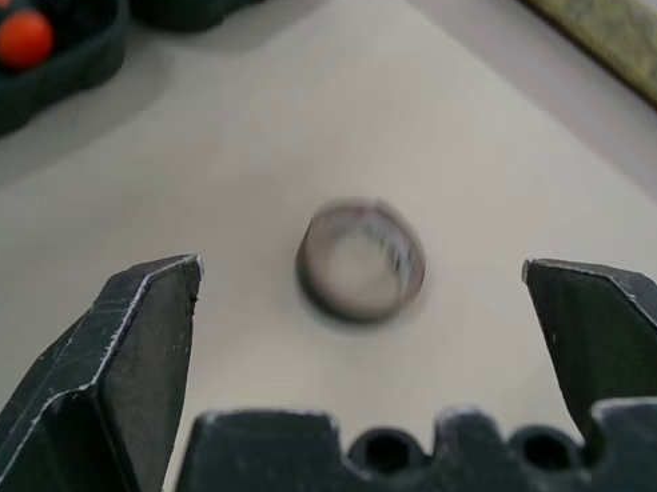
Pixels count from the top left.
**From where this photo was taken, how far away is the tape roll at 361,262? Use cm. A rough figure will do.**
The depth is 23 centimeters.

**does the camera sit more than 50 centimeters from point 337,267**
no

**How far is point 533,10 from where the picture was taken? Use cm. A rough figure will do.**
I'd say 38 centimeters.

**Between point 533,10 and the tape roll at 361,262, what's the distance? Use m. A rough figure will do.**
About 0.27 meters.

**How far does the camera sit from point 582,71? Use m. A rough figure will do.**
0.36 meters from the camera.

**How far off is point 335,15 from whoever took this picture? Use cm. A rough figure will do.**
Point 335,15 sits about 30 centimeters away.

